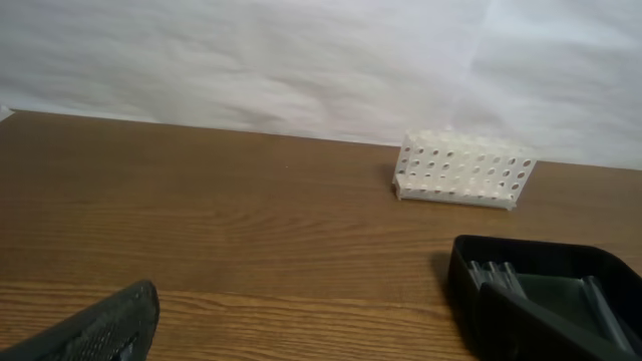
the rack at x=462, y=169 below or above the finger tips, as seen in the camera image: above
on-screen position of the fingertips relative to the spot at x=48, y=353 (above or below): above
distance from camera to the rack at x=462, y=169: 46 cm
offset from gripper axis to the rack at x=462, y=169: 20 cm to the right and 12 cm down
